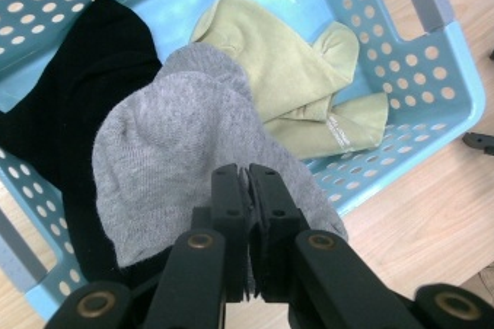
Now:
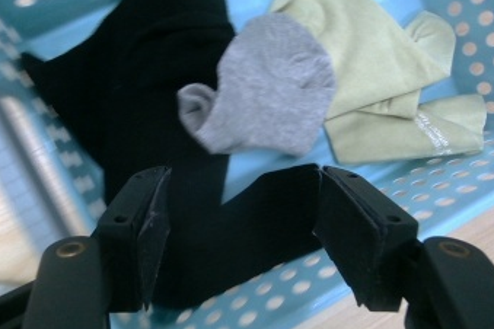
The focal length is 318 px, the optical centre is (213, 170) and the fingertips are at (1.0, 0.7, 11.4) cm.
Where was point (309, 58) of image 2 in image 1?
[229, 79]
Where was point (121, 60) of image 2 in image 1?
[65, 102]
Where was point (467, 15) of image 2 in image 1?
[365, 26]
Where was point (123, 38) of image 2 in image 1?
[64, 83]
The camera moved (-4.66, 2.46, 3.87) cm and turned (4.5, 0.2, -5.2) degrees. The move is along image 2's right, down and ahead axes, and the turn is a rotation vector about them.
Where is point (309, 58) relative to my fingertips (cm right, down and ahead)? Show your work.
Same point in image 1: (229, 79)
Lens distortion: small
With the camera's turn undone = (229, 79) rotated by (-4.5, -0.2, 5.2) degrees = (235, 107)
Shift in x = 235 - 309 = -74 px
Pixels from centre = 235 - 213 = 22 px
Depth = (focal length * move right - pixels from centre * move ahead) / shift = (318 * (-4.66) - 22 * 3.87) / (-74) = (-1481.88 - 85.14) / (-74) = -1567.02 / (-74) = 21.2 cm
Right of the camera = (x - centre x) * depth / focal length = (309 - 213) * 21.2 / 318 = 6.4 cm
Down from the camera = (y - centre y) * depth / focal length = (58 - 170) * 21.2 / 318 = -7.5 cm
From the fingertips = (right, down, depth) - fingertips = (6.4, -7.5, 21.2) - (1.0, 0.7, 11.4) = (5.4, -8.2, 9.8) cm
Between the fingers? no
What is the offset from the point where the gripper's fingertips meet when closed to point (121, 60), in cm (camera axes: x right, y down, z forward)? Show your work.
Same point in image 1: (65, 102)
Lens distortion: small
With the camera's turn undone = (65, 102) rotated by (-4.5, -0.2, 5.2) degrees = (71, 115)
Shift in y = 115 - 60 = 55 px
Pixels from centre = 115 - 170 = -55 px
Depth = (focal length * move down - pixels from centre * move ahead) / shift = (318 * 2.46 - (-55) * 3.87) / 55 = (782.28 - (-212.85)) / 55 = 995.13 / 55 = 18.1 cm
Right of the camera = (x - centre x) * depth / focal length = (121 - 213) * 18.1 / 318 = -5.2 cm
Down from the camera = (y - centre y) * depth / focal length = (60 - 170) * 18.1 / 318 = -6.3 cm
From the fingertips = (right, down, depth) - fingertips = (-5.2, -6.3, 18.1) - (1.0, 0.7, 11.4) = (-6.2, -7.0, 6.7) cm
Between the fingers? no
